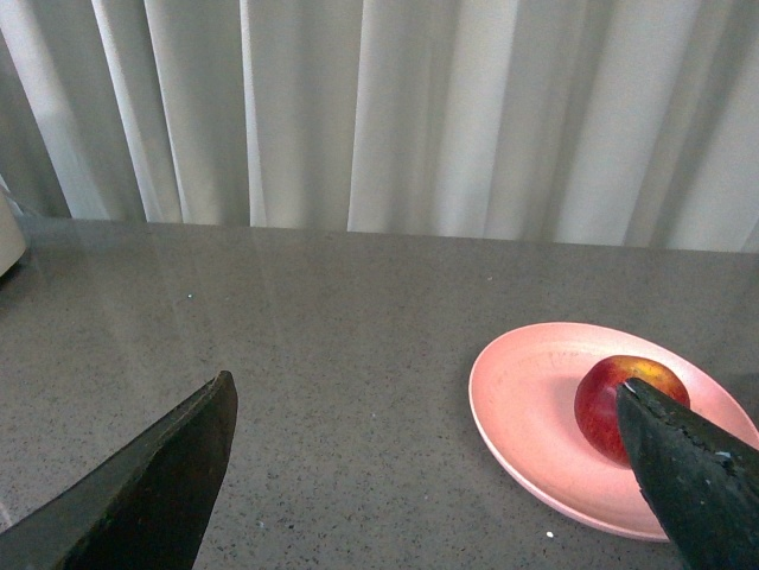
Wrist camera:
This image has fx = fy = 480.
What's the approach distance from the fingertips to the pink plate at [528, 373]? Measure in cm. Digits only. 28.0
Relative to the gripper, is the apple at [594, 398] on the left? no
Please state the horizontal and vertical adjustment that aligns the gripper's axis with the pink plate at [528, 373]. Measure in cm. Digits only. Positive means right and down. (13.7, 22.8)
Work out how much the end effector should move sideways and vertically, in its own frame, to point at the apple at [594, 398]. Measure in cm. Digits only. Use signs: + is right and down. (15.7, 18.2)
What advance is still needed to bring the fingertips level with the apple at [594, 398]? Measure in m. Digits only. 0.194
